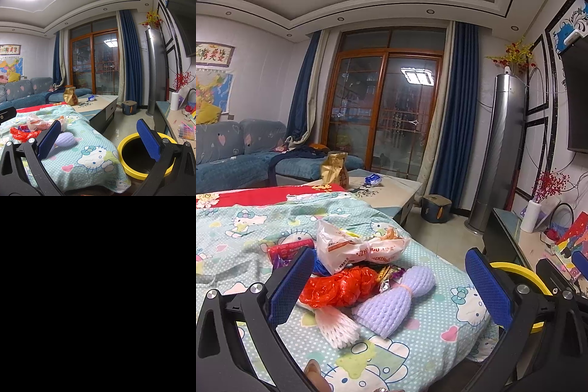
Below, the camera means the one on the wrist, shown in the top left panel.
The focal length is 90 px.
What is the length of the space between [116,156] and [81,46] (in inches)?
121.51

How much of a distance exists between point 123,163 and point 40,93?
2.754 m

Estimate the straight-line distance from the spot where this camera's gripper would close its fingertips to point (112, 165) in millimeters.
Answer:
184

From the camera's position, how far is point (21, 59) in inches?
82.21

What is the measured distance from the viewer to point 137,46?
174.2 cm

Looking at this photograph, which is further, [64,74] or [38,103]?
[64,74]

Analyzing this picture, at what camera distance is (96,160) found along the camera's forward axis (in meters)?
0.213

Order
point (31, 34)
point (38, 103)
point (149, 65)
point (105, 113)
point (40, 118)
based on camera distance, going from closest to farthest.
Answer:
point (40, 118), point (105, 113), point (149, 65), point (38, 103), point (31, 34)

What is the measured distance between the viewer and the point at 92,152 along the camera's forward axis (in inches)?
9.39

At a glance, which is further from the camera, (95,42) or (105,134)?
(95,42)

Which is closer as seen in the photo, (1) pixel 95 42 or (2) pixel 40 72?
(1) pixel 95 42

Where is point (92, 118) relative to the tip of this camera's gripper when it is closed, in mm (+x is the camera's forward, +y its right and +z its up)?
(722, -54, -161)

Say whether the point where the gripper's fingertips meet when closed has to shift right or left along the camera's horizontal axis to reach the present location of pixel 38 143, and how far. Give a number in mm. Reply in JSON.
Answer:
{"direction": "left", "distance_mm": 56}

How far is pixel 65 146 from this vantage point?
248 millimetres

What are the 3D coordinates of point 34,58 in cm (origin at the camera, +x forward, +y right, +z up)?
(256.5, -231.2, 140.6)

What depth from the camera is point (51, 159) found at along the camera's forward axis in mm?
195

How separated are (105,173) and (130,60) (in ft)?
6.848

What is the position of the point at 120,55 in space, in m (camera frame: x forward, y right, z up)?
(1.947, 0.529, 0.967)

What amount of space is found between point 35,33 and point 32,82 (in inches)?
74.61

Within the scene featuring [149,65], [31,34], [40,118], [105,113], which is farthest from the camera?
[31,34]

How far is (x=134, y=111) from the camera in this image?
1.839 meters

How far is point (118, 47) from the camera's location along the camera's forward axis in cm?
219.8

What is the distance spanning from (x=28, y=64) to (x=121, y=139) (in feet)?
11.257

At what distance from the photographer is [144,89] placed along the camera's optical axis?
1.985m

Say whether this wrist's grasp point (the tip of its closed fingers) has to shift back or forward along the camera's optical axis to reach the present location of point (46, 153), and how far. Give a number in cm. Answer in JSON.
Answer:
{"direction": "back", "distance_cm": 6.1}

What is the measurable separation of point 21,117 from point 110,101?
3.748 ft

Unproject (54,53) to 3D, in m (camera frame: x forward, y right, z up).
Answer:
(2.652, -1.479, 1.498)
